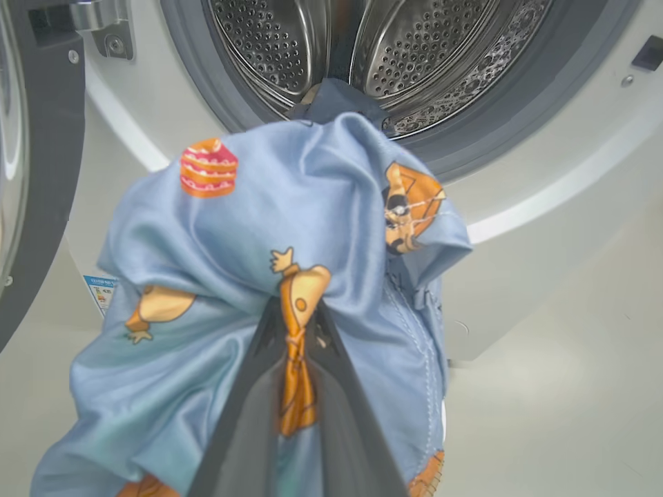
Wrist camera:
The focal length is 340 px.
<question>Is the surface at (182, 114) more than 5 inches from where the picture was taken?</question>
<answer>yes</answer>
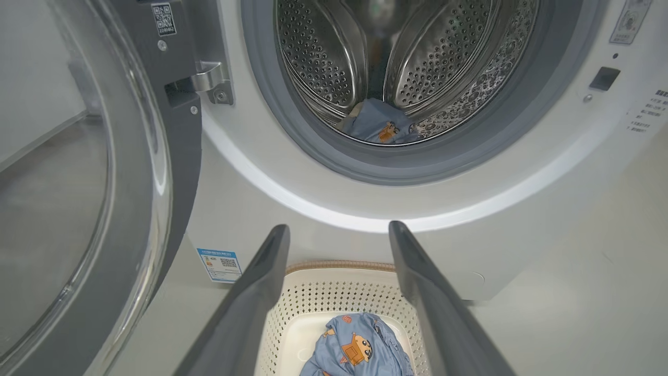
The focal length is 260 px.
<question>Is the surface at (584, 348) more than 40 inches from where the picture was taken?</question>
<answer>no</answer>
